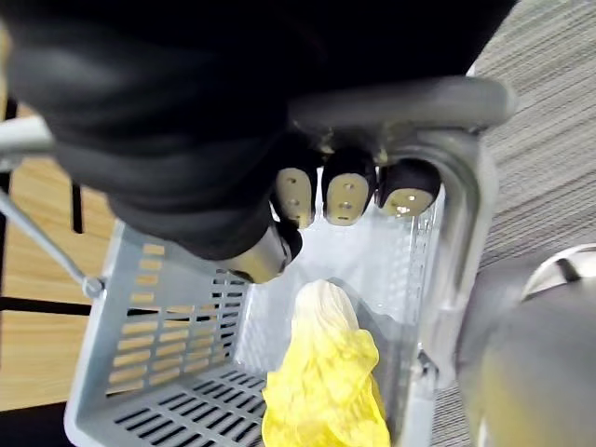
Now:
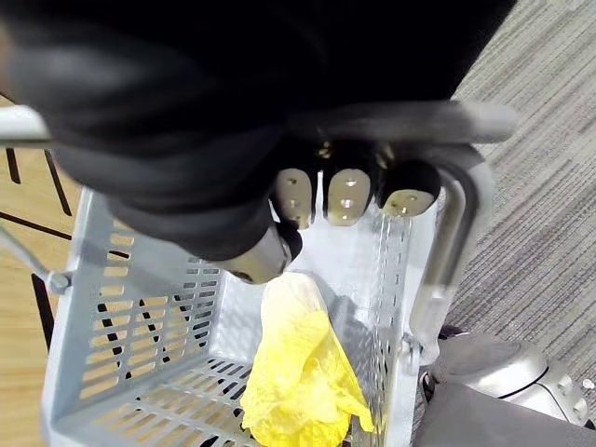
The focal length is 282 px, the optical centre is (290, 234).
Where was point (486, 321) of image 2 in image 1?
hidden
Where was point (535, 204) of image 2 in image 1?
[561, 199]
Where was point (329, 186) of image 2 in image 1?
on the gripper
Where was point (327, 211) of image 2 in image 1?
on the gripper
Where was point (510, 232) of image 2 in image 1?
[522, 220]
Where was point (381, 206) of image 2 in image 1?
on the gripper
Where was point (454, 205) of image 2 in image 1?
on the gripper
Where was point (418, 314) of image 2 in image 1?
on the gripper
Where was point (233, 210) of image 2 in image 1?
on the gripper
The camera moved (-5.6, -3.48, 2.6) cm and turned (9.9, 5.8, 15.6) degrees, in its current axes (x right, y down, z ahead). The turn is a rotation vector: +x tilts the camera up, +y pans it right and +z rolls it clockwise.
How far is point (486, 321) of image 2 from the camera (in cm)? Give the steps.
Same point in image 1: hidden, so can't triangulate
Depth by eye ≈ 51.1 cm
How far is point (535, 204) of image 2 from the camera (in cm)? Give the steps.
Same point in image 1: (561, 199)
Lens distortion: small
Corrected for the turn = (561, 199) rotated by (-9.9, -5.8, -15.6) degrees = (495, 188)
Shift in x = 495 − 535 = -40 px
Pixels from centre = 495 − 290 = 205 px
Depth = (focal length × move right − pixels from centre × move ahead) / shift = (282 × (-5.6) − 205 × 2.6) / (-40) = (-1579.2 − 533) / (-40) = -2112.2 / (-40) = 52.8 cm
